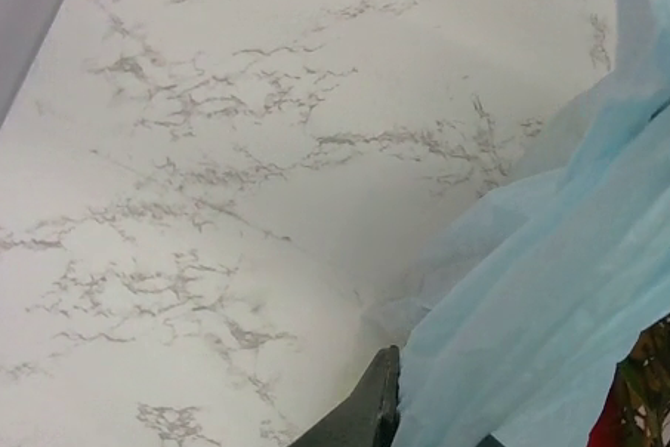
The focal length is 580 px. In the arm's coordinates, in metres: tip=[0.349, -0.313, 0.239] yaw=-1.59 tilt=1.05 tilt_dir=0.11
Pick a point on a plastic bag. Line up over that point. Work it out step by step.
Plastic bag: at (627, 216)
Where the gripper would land: (481, 367)
Gap right in the image ≈ 0.050 m
Gap up in the image ≈ 0.019 m
Image right, in the arm's axes = (cos(yaw), sin(yaw)) = (cos(-1.59), sin(-1.59)) = (-0.019, -1.000)
Image up, in the arm's axes = (-sin(yaw), cos(yaw)) = (1.000, -0.019)
Move = gap right * image right + gap up * image up = 0.050 * (-0.019, -1.000) + 0.019 * (1.000, -0.019) = (0.018, -0.050) m
Target = tip + move = (0.349, -0.313) + (0.018, -0.050) = (0.367, -0.363) m
Distance to move = sqrt(0.018^2 + (-0.050)^2) = 0.053 m
Lined up before moving (within 0.02 m)? 0.053 >= 0.02, so no
